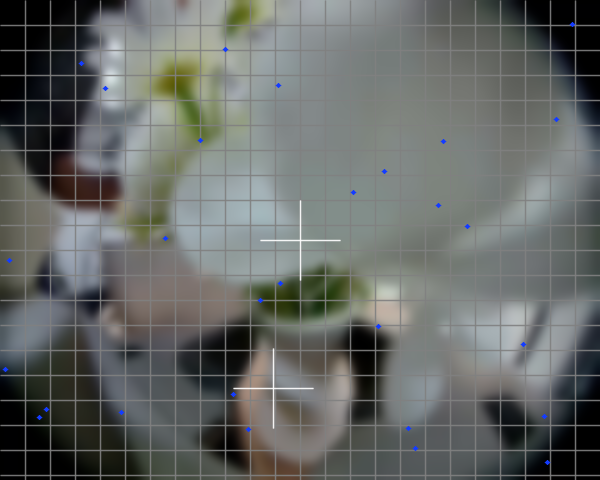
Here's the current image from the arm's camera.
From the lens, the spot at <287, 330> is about 7 centimeters away.
